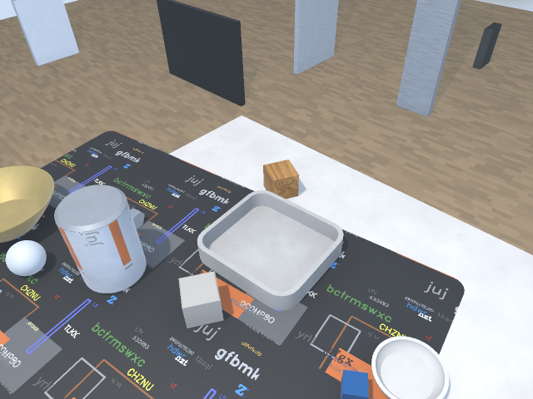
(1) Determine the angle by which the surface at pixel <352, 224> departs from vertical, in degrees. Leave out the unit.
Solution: 90
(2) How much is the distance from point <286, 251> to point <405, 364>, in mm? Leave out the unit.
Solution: 189
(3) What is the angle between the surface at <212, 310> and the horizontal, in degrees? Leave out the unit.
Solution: 90
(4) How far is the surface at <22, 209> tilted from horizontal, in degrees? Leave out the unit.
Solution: 0
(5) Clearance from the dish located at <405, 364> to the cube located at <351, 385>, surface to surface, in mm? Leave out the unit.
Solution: 7
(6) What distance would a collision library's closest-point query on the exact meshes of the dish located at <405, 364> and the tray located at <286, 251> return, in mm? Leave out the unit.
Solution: 97
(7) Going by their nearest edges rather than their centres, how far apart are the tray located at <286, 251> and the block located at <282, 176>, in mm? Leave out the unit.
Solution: 8
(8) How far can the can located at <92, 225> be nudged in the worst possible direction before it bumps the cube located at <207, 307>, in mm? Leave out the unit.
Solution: 63
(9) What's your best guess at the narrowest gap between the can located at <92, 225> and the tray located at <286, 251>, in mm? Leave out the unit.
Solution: 66
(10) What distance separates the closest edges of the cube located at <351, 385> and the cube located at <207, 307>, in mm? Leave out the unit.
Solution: 137
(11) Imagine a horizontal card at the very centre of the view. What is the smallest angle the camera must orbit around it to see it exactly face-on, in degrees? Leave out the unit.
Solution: 49
